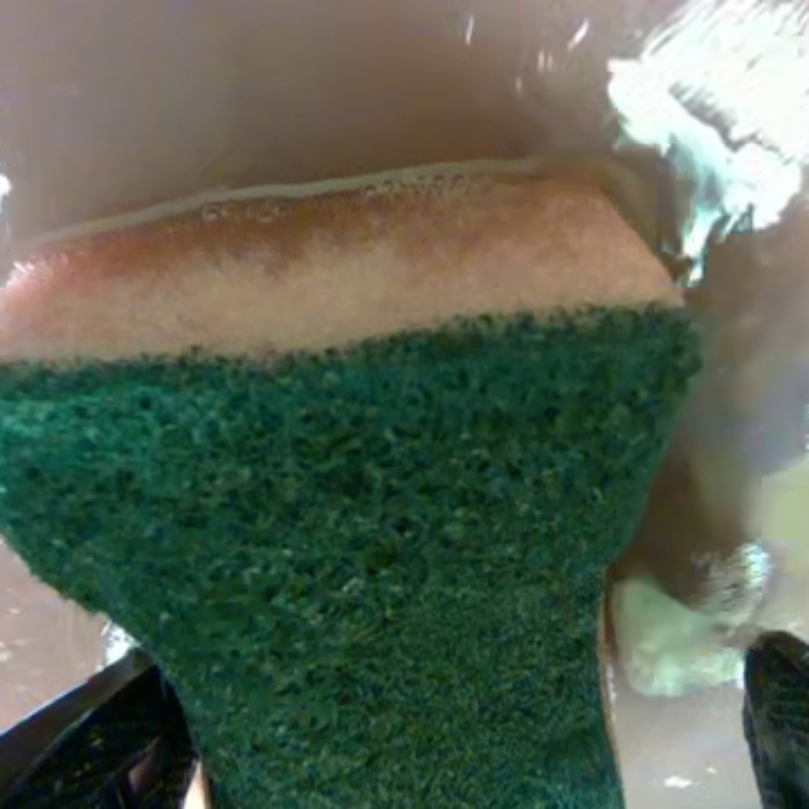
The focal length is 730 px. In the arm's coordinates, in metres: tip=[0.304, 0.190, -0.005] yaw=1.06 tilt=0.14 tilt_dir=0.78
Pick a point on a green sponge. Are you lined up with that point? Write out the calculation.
Green sponge: pixel (340, 517)
Where the gripper would land: (470, 665)
Offset right in the picture ≈ -0.013 m
Offset up in the picture ≈ 0.039 m
Picture right, in the arm's axes = (cos(yaw), sin(yaw)) = (cos(1.06), sin(1.06)) = (0.489, 0.872)
Picture up, in the arm's axes = (-sin(yaw), cos(yaw)) = (-0.872, 0.489)
Move = offset right * picture right + offset up * picture up = -0.013 * (0.489, 0.872) + 0.039 * (-0.872, 0.489) = (-0.040, 0.008) m
Target = tip + move = (0.304, 0.190) + (-0.040, 0.008) = (0.264, 0.198) m
Distance to move = sqrt((-0.040)^2 + 0.008^2) = 0.041 m
Lined up (within 0.02 m)? 0.041 >= 0.02, so no
